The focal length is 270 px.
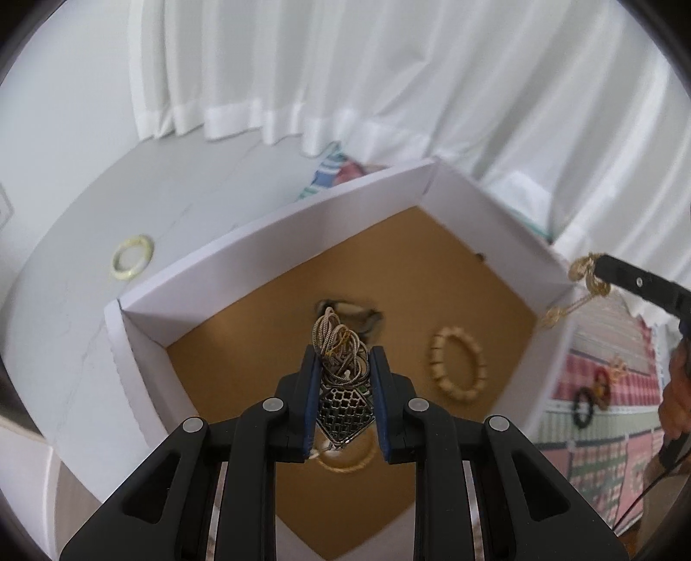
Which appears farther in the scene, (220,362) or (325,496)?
(220,362)

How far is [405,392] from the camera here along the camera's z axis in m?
0.09

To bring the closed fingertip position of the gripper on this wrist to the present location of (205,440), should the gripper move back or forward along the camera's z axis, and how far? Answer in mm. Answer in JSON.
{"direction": "back", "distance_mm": 70}

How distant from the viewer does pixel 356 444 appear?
0.720 feet

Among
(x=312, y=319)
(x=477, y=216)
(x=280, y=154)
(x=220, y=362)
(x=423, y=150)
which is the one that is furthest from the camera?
(x=280, y=154)

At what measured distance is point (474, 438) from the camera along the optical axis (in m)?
0.06

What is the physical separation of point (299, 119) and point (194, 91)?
0.28m

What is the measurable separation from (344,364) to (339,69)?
1.590 ft

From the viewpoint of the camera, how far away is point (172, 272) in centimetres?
18.7

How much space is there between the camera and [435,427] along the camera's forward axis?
6.5 cm

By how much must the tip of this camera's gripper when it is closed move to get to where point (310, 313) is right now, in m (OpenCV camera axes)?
(-0.037, -0.004, 0.161)

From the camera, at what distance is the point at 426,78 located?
336 millimetres

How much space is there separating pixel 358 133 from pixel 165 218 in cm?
37.0

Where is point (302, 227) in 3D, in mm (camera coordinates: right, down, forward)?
(-43, -60, 271)

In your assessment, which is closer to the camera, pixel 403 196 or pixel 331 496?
pixel 331 496

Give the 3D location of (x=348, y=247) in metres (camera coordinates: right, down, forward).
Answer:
(0.007, -0.051, 0.355)

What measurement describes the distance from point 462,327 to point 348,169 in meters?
0.34

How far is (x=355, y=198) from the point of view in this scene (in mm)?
298

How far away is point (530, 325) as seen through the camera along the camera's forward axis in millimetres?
331

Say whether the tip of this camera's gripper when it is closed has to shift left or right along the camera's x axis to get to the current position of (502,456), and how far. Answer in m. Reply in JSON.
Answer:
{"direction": "right", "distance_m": 0.042}

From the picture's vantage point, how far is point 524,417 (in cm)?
17.0

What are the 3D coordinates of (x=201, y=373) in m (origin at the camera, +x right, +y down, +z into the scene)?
(-0.145, 0.090, 0.232)

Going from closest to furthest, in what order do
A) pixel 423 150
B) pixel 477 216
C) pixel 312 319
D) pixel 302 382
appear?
pixel 302 382 < pixel 312 319 < pixel 477 216 < pixel 423 150

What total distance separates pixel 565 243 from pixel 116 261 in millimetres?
847

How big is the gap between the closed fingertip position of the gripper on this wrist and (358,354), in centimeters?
1.7

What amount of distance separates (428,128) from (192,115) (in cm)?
55.2
